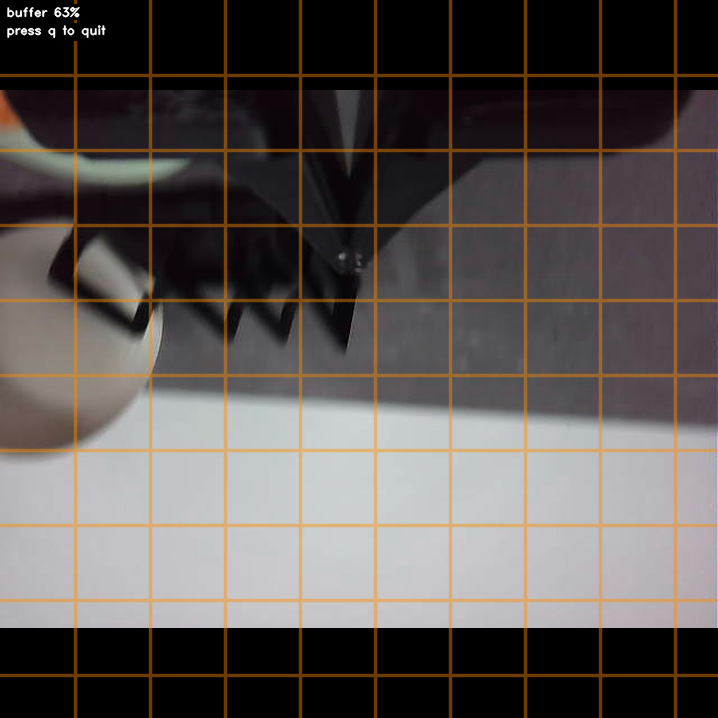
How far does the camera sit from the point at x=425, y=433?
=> 0.778 metres
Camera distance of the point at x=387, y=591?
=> 0.707 metres
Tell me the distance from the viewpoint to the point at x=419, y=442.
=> 0.775 metres
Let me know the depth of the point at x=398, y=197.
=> 0.090 metres
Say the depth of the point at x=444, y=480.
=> 0.744 metres
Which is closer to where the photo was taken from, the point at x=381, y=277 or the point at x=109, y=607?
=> the point at x=381, y=277
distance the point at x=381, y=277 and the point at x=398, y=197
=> 0.356 metres
